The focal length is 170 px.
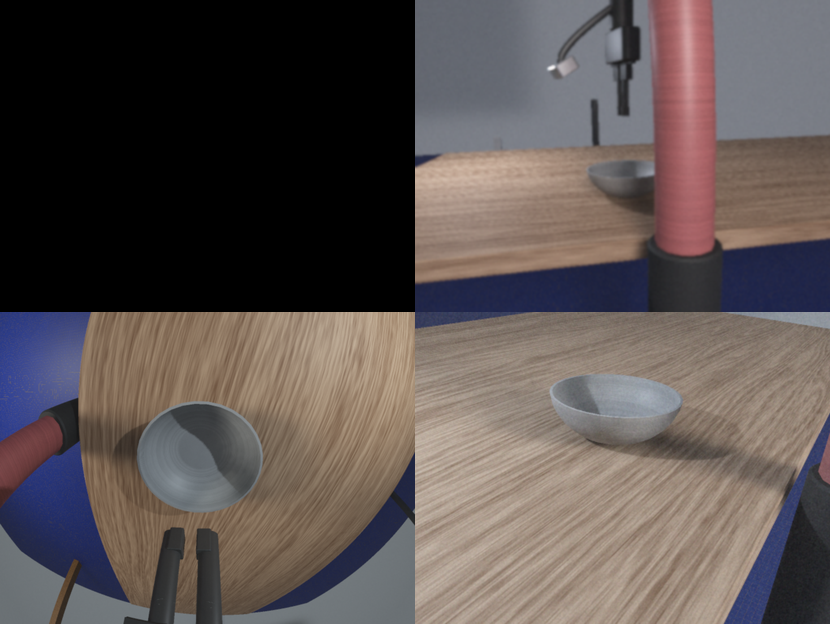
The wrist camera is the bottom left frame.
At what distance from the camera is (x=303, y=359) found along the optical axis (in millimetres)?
183

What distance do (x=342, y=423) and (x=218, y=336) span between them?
24.6cm

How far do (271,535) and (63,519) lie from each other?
1948 millimetres

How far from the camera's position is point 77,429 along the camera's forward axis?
0.243m

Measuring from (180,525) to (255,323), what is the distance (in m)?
0.379

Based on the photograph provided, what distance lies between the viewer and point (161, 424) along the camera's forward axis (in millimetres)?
207

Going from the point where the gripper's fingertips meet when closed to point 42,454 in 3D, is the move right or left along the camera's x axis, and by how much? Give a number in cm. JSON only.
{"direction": "left", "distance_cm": 23.6}

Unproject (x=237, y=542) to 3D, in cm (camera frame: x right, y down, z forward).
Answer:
(7.2, 18.0, 38.3)

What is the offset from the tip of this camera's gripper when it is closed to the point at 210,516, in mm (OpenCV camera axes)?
(17, 49, 214)

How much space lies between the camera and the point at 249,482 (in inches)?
9.22

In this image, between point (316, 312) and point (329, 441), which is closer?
point (316, 312)

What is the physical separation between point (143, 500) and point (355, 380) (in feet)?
1.462

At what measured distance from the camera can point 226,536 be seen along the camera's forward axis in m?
0.368

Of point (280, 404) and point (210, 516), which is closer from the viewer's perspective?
point (280, 404)

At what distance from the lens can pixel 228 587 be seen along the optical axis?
556 mm

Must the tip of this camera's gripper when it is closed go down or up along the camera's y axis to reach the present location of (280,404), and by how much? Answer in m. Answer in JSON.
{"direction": "up", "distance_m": 0.139}

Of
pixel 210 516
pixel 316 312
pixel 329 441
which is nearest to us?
pixel 316 312

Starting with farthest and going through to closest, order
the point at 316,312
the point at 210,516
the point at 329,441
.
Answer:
the point at 210,516
the point at 329,441
the point at 316,312

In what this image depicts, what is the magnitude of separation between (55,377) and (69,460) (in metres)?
0.590

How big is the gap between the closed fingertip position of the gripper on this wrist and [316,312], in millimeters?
322

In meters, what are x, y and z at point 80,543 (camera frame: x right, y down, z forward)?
(-1.529, 0.912, 1.523)

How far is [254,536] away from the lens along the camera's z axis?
1.224 ft

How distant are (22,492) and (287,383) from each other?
2.463m

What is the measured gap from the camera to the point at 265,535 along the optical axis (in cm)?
37.2

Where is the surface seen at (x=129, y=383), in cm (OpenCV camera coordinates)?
(-10.8, -11.7, 20.1)

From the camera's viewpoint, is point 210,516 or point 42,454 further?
point 210,516

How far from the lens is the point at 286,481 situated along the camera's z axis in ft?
0.951
